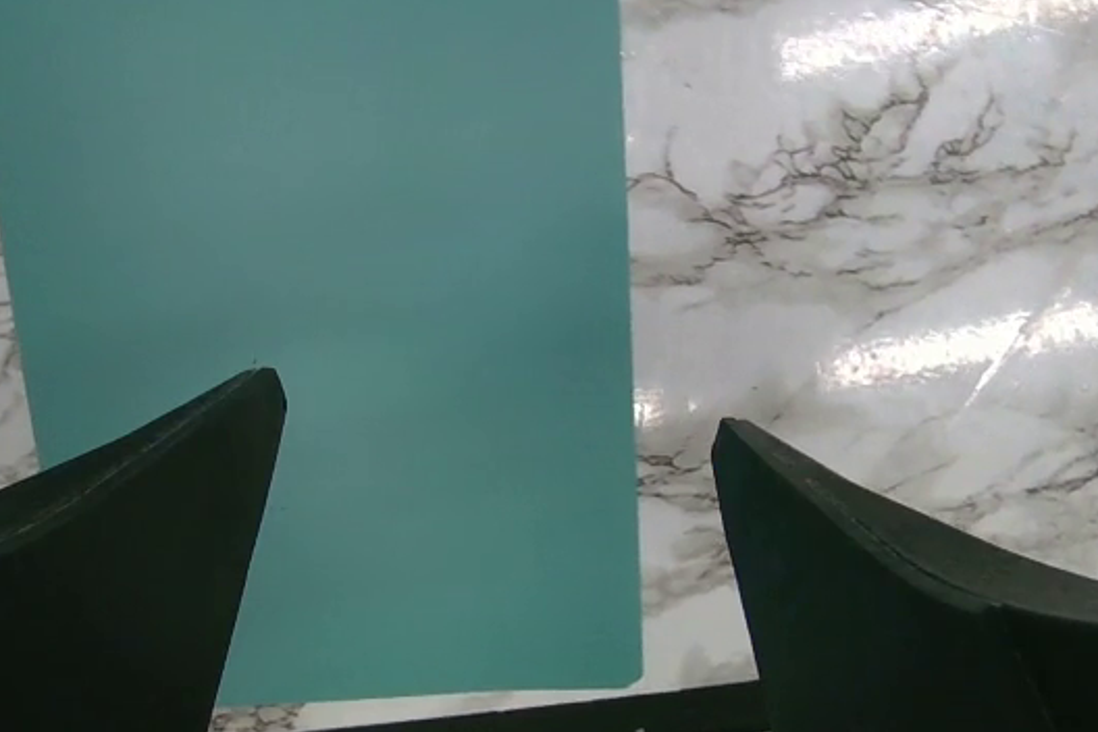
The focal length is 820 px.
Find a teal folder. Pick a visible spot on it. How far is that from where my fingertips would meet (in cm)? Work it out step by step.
Where the fingertips would meet: pixel (484, 433), depth ~ 14.9 cm
Teal folder: pixel (317, 148), depth ~ 31.0 cm
Forward = object depth - fingertip depth = 31.0 - 14.9 = 16.1 cm
Right of the fingertips ~ -7.1 cm
Down from the fingertips ~ -8.8 cm
Straight-line distance = sqrt(forward**2 + right**2 + down**2) = sqrt(16.1**2 + (-7.1)**2 + (-8.8)**2) = 19.7 cm
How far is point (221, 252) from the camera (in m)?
0.320
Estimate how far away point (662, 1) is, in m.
0.292
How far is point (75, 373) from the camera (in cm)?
33.3
